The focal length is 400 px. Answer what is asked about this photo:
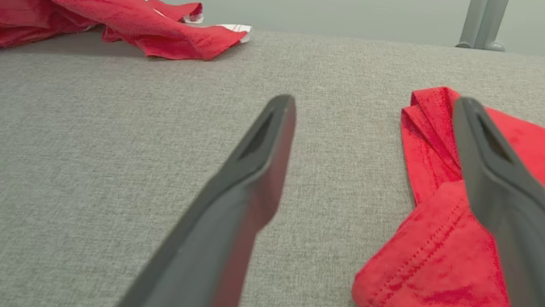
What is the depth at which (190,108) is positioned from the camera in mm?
301

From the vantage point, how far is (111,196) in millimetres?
244

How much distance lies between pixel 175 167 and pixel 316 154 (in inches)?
3.38

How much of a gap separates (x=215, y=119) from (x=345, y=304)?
15.5 cm

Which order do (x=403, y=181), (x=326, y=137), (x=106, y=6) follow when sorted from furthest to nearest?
(x=106, y=6) > (x=326, y=137) > (x=403, y=181)

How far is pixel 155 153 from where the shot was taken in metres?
0.268

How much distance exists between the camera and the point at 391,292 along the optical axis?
0.177 metres

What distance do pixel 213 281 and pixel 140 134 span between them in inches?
8.95

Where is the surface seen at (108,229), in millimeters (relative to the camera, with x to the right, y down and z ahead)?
(-81, 37, 229)

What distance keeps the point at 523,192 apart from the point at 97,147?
10.11 inches

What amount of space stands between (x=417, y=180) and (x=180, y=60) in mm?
230

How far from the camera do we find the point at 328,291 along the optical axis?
19.7cm

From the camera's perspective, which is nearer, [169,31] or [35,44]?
[169,31]

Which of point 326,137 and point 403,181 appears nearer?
point 403,181

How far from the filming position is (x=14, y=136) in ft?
0.937

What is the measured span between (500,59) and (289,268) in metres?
0.327

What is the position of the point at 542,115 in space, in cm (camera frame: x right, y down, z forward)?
(21.8, -2.7, 28.4)

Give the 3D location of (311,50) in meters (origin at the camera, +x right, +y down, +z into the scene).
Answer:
(0.037, -0.102, 0.382)

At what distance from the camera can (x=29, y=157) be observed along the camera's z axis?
271 mm

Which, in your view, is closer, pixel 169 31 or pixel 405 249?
pixel 405 249

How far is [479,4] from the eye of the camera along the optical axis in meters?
0.620

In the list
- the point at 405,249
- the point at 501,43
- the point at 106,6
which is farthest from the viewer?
the point at 501,43

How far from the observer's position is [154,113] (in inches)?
11.73
